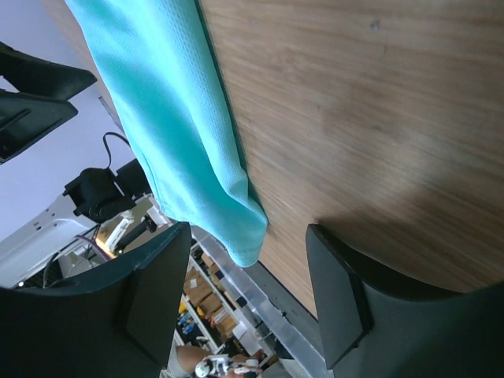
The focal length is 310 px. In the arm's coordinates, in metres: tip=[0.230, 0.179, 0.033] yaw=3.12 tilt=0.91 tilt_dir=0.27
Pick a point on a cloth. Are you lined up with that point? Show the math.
Cloth: at (147, 45)
Spot straight below the gripper: (287, 196)
Offset right in the picture ≈ -0.092 m
Offset up in the picture ≈ 0.040 m
Picture right, in the arm's axes = (cos(yaw), sin(yaw)) = (cos(3.12), sin(3.12)) = (-1.000, 0.022)
Picture up, in the arm's axes = (-sin(yaw), cos(yaw)) = (-0.022, -1.000)
Move = offset right · picture right + offset up · picture up = -0.092 · (-1.000, 0.022) + 0.040 · (-0.022, -1.000) = (0.091, -0.042) m
New position = tip + move = (0.230, 0.179) + (0.091, -0.042) = (0.321, 0.137) m
Length of the move = √(0.091² + (-0.042)²) = 0.100 m
Lined up (within 0.02 m)? 0.100 ≥ 0.02, so no
